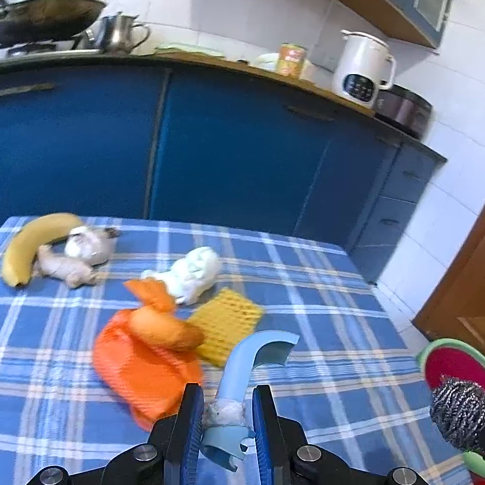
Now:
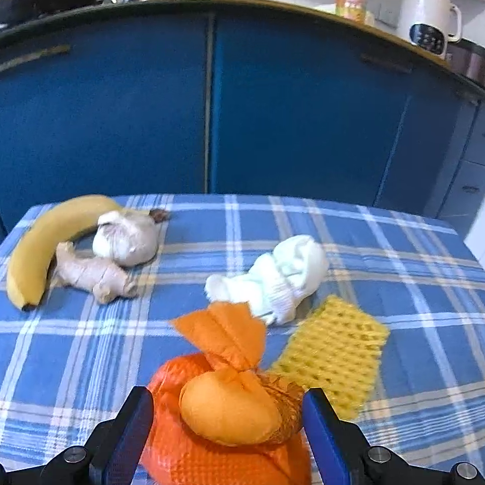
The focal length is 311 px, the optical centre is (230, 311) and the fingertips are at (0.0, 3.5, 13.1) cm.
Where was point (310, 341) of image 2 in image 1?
[206, 311]
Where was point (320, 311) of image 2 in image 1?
[216, 297]
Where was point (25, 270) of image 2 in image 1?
[19, 260]
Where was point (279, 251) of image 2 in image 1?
[188, 257]
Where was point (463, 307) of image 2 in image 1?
[334, 303]
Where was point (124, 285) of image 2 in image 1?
[88, 275]
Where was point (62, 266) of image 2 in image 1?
[43, 261]
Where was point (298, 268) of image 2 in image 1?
[199, 267]
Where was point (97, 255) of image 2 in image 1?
[68, 255]
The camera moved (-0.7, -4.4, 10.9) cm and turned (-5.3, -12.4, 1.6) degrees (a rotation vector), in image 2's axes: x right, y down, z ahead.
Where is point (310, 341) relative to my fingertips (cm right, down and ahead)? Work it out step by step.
Same point in image 1: (206, 311)
Lens distortion: small
Without the rotation = (206, 311) rotated by (5.3, 12.4, -1.6) degrees = (273, 282)
Shift in y = 282 - 341 = -59 px
Pixels from centre = 282 - 311 = -29 px
Depth = (focal length * move down - pixels from centre * move ahead) / shift = (311 * (-4.4) - (-29) * 10.9) / (-59) = (-1368.4 - (-316.1)) / (-59) = -1052.3 / (-59) = 17.8 cm
Right of the camera = (x - centre x) * depth / focal length = (310 - 230) * 17.8 / 311 = 4.6 cm
Down from the camera = (y - centre y) * depth / focal length = (341 - 311) * 17.8 / 311 = 1.7 cm
Offset = (right, down, depth) - fingertips = (4.6, 1.7, 17.8) - (0.0, 3.5, 13.1) = (4.6, -1.8, 4.7) cm
Would closing now pinch that exact spot? no
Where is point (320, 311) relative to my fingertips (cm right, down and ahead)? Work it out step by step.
Same point in image 1: (216, 297)
Lens distortion: small
Without the rotation = (216, 297) rotated by (5.3, 12.4, -1.6) degrees = (283, 267)
Shift in y = 267 - 311 = -44 px
Pixels from centre = 267 - 311 = -44 px
Depth = (focal length * move down - pixels from centre * move ahead) / shift = (311 * (-4.4) - (-44) * 10.9) / (-44) = (-1368.4 - (-479.6)) / (-44) = -888.8 / (-44) = 20.2 cm
Right of the camera ≈ 6.0 cm
Down from the camera ≈ 0.0 cm
Offset = (right, down, depth) - fingertips = (6.0, 0.0, 20.2) - (0.0, 3.5, 13.1) = (6.0, -3.5, 7.1) cm
Would closing now pinch that exact spot? no
